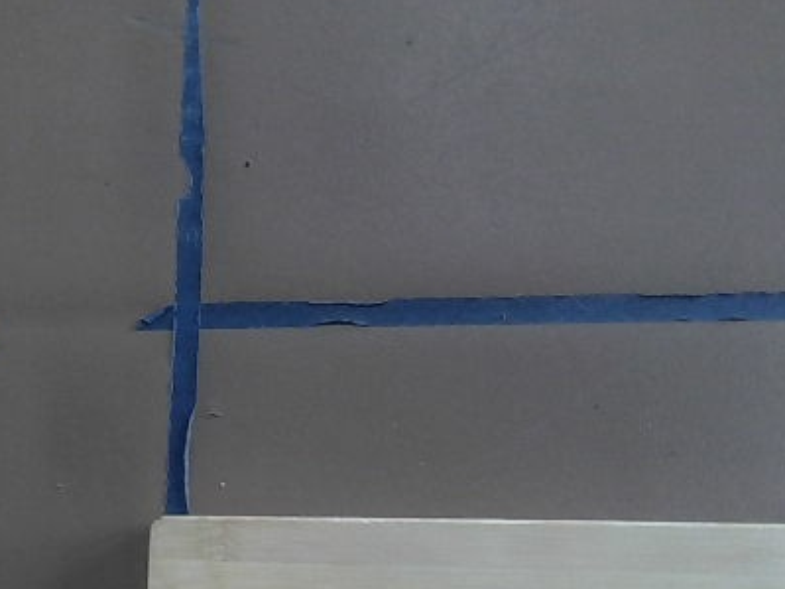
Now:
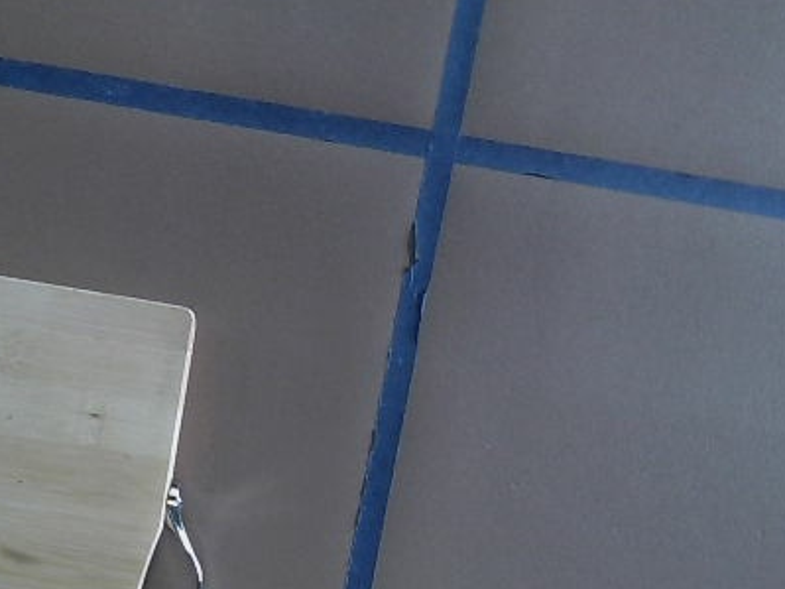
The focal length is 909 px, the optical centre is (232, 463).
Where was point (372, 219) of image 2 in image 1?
out of view
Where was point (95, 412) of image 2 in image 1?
out of view
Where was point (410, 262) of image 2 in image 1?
out of view
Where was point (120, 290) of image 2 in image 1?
out of view
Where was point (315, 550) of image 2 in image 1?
out of view
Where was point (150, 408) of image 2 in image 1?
out of view
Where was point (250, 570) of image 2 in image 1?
out of view
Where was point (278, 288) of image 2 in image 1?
out of view
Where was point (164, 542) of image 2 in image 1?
out of view
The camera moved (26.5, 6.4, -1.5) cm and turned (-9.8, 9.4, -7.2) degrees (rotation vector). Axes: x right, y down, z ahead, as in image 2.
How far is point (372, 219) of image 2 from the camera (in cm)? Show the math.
Match in image 1: out of view, so can't triangulate
Depth ≈ 34.0 cm
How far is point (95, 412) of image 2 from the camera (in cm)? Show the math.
Match in image 1: out of view, so can't triangulate
Depth ≈ 33.2 cm
